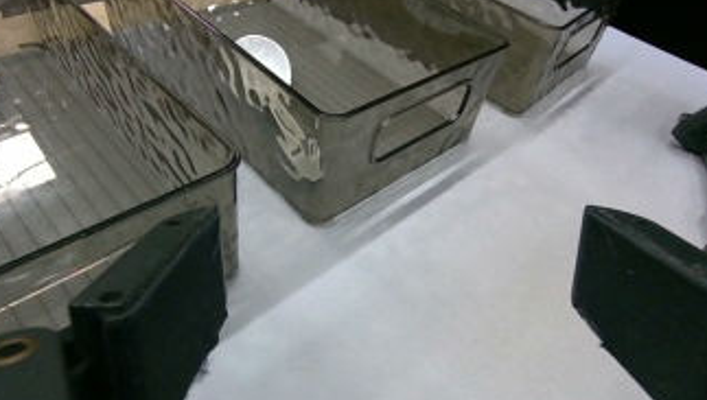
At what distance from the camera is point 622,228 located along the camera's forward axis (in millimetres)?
84

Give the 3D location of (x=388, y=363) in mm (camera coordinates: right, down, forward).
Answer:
(16, 75, 217)

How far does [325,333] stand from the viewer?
22.3 centimetres

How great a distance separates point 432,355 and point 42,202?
21.4cm

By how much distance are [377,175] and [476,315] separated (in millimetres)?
94

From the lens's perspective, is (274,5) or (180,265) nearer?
(180,265)

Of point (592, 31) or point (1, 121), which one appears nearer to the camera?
point (1, 121)

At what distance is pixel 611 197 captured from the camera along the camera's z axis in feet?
1.053

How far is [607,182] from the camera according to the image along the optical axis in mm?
333

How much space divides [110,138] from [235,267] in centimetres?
12.7

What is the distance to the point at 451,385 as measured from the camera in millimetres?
213

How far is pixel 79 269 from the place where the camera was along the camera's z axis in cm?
16.0

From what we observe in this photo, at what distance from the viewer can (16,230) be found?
0.776 feet

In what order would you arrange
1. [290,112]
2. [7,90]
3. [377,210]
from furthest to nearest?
1. [7,90]
2. [377,210]
3. [290,112]

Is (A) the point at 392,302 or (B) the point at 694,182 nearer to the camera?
(A) the point at 392,302

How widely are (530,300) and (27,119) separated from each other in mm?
315

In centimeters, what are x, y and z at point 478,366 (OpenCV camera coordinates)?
(5.9, 7.8, 22.2)

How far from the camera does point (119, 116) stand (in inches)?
11.13

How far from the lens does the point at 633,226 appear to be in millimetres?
84

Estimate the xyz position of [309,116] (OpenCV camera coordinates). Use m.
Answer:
(-0.020, -0.038, 0.219)

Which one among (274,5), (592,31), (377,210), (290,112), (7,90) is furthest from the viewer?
(274,5)

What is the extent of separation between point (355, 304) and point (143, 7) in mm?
236

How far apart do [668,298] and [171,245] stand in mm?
80
